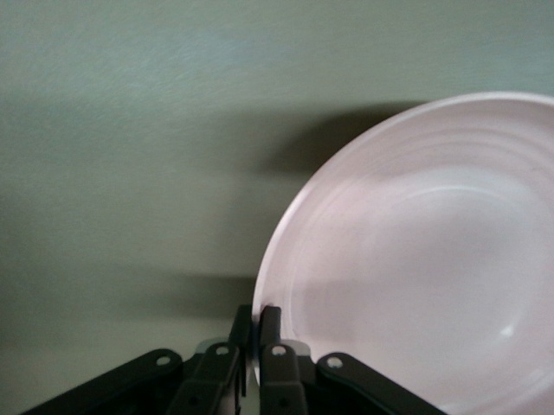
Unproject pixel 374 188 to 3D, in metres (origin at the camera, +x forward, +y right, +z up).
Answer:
(0.153, 0.043, 0.011)

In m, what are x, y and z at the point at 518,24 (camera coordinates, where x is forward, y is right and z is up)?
(0.149, 0.106, 0.083)

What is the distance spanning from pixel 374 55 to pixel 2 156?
0.619 feet

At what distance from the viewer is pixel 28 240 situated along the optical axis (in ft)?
0.59

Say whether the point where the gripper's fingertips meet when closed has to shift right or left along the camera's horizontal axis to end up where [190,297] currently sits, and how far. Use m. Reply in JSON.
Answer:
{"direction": "left", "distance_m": 0.040}

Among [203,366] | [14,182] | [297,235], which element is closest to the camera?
[203,366]

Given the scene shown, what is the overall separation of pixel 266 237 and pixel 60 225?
0.11m

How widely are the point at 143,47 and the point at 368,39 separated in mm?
103

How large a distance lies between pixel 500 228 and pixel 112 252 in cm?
20.1

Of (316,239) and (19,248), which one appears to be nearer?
(316,239)

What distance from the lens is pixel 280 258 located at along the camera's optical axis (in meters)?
0.15

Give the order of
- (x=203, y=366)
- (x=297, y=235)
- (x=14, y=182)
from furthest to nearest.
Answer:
(x=14, y=182), (x=297, y=235), (x=203, y=366)

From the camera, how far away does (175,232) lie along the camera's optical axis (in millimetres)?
178

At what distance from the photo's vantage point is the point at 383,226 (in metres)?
0.16

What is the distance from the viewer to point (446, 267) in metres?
0.17

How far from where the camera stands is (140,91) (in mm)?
158

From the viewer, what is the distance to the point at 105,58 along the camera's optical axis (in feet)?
0.51

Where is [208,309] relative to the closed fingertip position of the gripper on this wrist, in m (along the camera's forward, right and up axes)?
(0.027, -0.031, 0.006)

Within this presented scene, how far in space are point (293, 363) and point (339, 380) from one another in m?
0.02

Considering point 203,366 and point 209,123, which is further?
point 209,123

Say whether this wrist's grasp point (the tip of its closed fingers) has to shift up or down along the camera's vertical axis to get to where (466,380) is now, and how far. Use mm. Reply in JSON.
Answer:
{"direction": "down", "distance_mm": 31}

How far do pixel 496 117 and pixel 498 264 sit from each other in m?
0.08

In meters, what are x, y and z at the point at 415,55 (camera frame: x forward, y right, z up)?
(0.153, 0.063, 0.071)

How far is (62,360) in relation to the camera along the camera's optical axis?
0.20 metres

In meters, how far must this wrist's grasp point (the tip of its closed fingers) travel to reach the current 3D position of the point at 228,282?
0.04

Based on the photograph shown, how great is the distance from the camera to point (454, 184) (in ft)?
0.51

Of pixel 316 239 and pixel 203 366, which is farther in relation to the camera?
pixel 316 239
